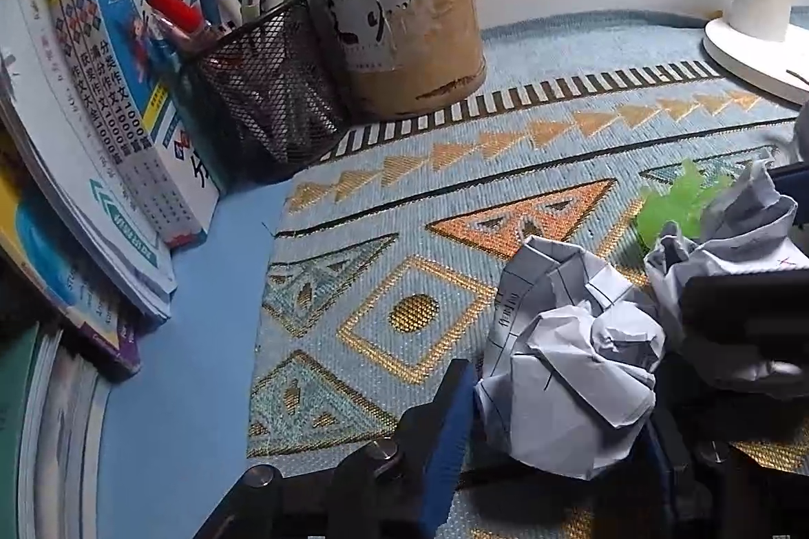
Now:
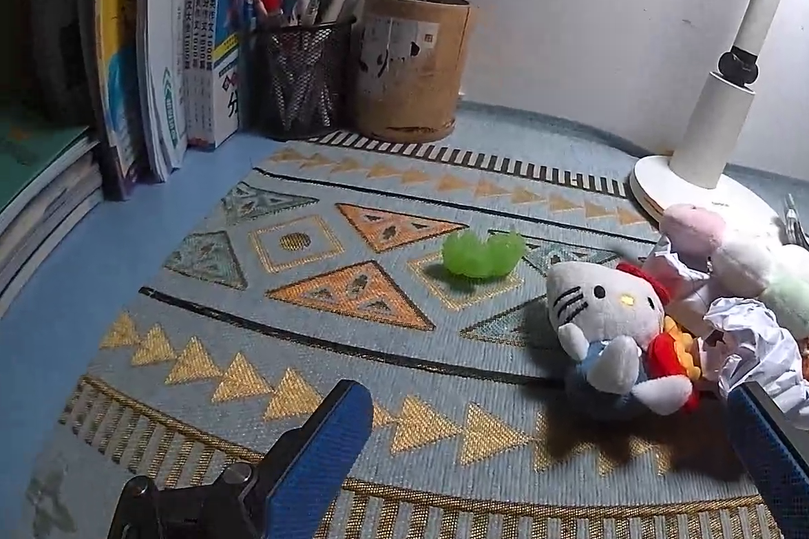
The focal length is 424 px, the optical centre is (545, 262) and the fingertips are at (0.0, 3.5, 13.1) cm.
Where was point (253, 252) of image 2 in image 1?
[366, 361]
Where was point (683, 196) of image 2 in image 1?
[774, 57]
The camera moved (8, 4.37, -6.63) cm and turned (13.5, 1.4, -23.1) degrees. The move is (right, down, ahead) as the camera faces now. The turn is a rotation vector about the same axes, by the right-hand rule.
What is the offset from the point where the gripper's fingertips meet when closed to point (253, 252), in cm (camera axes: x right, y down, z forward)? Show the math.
Same point in image 1: (366, 361)
Lens distortion: significant, but it mostly cancels in the depth
Without the rotation = (366, 361) rotated by (-13.5, -1.4, 23.1) degrees = (294, 383)
Parallax in y = 383 - 252 = 131 px
Pixels from centre = 383 - 262 = 121 px
Depth = (focal length * move down - pixels from centre * move ahead) / parallax = (424 * 4.37 - 121 * (-6.63)) / 131 = (1852.88 - (-802.23)) / 131 = 2655.11 / 131 = 20.3 cm
Right of the camera ~ -16.9 cm
Down from the camera ~ -0.6 cm
Offset = (right, down, depth) - fingertips = (-16.9, -0.6, 20.3) - (0.0, 3.5, 13.1) = (-16.9, -4.1, 7.2) cm
Between the fingers? no
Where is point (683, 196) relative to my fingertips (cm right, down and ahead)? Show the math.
Same point in image 1: (774, 57)
Lens distortion: too large to triangulate
Estimated depth ~ 34.5 cm
Right of the camera ~ 11.8 cm
Down from the camera ~ -5.6 cm
Offset = (right, down, depth) - fingertips = (11.8, -5.6, 34.5) - (0.0, 3.5, 13.1) = (11.8, -9.1, 21.4) cm
Between the fingers? no
